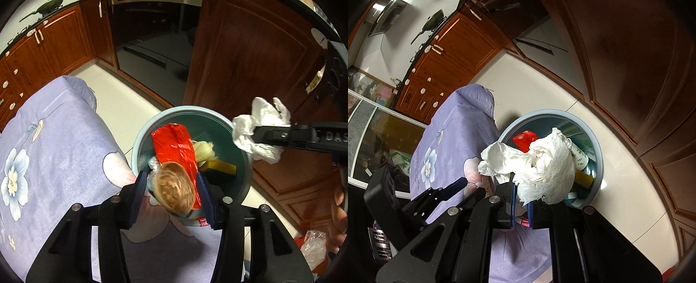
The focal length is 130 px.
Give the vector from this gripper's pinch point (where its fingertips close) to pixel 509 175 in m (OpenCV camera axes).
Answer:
(-0.010, -0.006, -0.014)

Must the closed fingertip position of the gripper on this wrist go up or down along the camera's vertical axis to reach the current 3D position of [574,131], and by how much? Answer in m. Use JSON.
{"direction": "up", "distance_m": 0.056}

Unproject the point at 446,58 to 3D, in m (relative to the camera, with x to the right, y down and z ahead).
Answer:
(-0.715, -0.787, 0.958)

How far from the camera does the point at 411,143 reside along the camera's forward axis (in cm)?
134.9

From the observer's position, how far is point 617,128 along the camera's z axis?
426 mm

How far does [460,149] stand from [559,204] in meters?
0.270

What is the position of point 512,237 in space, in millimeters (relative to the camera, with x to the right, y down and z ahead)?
(-15, 172, 192)

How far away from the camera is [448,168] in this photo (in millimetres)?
300

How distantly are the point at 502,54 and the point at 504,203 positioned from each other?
59.53 inches

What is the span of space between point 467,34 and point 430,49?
1.223 ft

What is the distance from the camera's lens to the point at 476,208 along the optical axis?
0.068m

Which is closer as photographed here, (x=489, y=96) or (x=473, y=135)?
(x=473, y=135)

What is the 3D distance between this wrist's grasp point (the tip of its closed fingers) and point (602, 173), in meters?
0.133

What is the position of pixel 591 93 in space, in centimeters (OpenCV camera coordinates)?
(28.2, -18.6, 45.8)

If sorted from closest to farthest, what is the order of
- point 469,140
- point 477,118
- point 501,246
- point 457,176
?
1. point 501,246
2. point 457,176
3. point 469,140
4. point 477,118

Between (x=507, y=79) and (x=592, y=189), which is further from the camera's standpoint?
(x=507, y=79)

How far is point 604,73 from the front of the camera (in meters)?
0.264

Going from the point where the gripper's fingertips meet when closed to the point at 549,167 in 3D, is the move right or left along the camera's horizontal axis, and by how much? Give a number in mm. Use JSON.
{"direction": "right", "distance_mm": 19}

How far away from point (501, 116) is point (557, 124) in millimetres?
732

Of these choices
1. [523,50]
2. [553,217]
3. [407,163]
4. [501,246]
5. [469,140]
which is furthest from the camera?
[407,163]

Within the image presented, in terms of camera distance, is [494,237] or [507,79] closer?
[494,237]

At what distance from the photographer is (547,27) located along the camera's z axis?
0.931 ft

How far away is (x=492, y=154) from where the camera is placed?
13.0 centimetres

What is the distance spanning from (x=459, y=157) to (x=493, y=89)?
99.9 centimetres

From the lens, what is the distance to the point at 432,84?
42.06 inches

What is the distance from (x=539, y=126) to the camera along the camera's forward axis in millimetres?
303

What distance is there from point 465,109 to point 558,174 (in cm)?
36.7
